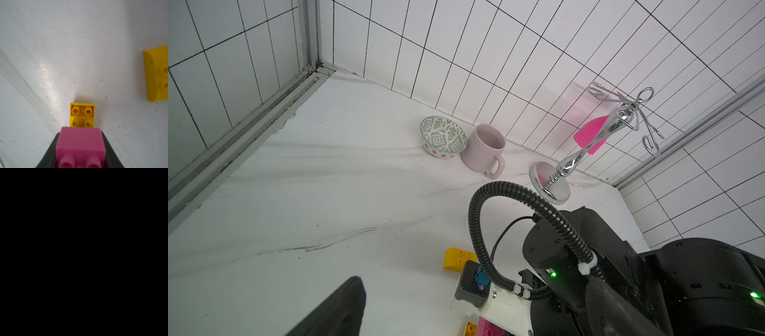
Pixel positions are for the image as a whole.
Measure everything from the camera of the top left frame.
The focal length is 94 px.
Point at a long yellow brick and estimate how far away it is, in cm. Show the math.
Location: (82, 115)
Edges: (70, 114), (94, 116)
Span in the image = sqrt((94 - 70)^2 + (116 - 114)^2) = 24 px
True span: about 3.2 cm
Distance = focal length * true span / span in the image = 94 * 3.2 / 24 = 12.5 cm
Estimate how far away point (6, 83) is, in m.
0.139
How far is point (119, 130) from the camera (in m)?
0.140
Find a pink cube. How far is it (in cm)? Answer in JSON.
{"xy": [79, 140], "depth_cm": 6.7}
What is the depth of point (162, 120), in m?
0.132
